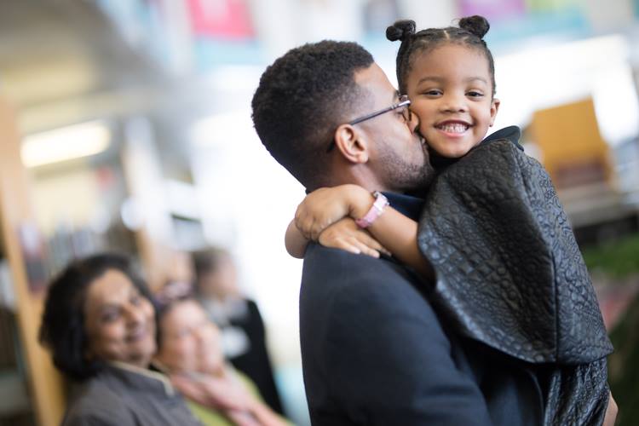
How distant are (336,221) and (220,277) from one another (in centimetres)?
354

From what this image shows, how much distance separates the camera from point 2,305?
3.83 m

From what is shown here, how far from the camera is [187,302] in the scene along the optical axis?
3.18m

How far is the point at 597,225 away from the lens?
16.9ft

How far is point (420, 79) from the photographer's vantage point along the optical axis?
1396 mm

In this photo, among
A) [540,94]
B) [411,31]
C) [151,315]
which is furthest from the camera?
[540,94]

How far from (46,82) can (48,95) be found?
0.37 meters

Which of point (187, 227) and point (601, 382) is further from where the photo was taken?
point (187, 227)

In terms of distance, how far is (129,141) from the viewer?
8906mm

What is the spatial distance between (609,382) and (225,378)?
1.67 meters

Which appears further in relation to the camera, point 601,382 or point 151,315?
point 151,315

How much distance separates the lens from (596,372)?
4.06 feet

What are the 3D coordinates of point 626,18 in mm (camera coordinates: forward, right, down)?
(9219, 3638, -2306)

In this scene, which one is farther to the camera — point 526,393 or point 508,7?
point 508,7

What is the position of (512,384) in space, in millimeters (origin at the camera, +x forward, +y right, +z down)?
(1168, 290, 258)

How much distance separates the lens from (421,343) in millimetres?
1069

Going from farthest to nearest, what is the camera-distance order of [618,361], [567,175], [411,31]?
[567,175] → [618,361] → [411,31]

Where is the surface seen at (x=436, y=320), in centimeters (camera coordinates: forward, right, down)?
(113, 17, 16)

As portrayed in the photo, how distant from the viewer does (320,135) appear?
1.29m

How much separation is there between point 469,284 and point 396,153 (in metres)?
0.26

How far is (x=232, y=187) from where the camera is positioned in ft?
43.3

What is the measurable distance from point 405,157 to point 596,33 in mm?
8990

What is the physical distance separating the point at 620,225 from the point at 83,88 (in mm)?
4952
